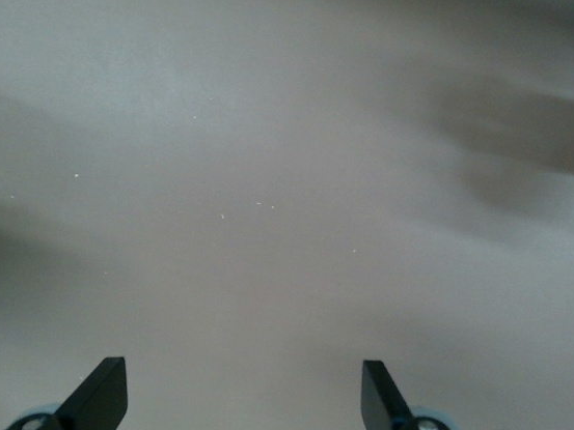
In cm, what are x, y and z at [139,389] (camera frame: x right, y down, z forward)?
(-22.3, 26.4, 59.2)

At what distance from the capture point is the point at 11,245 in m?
0.575

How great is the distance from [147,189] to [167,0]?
10.16 inches

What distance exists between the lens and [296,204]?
22.23 inches

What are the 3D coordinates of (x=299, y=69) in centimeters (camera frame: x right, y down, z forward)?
(1.7, -19.7, 54.8)

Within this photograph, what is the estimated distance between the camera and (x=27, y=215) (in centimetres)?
57.1

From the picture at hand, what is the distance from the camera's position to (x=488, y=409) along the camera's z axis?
587 mm

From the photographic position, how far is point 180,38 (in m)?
0.547

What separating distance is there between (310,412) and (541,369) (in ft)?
1.114

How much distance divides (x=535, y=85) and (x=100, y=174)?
60.9 cm

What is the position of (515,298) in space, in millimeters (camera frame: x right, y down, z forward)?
(323, 119, 572)

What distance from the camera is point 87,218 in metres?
0.570

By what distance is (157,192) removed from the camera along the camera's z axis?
565 millimetres

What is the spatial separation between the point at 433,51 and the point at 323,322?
0.403 m

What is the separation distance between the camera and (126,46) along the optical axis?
1.799 ft

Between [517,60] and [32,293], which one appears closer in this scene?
[517,60]

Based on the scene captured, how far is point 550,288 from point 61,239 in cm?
70.4

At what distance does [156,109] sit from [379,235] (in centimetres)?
35.8

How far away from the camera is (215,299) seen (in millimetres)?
578
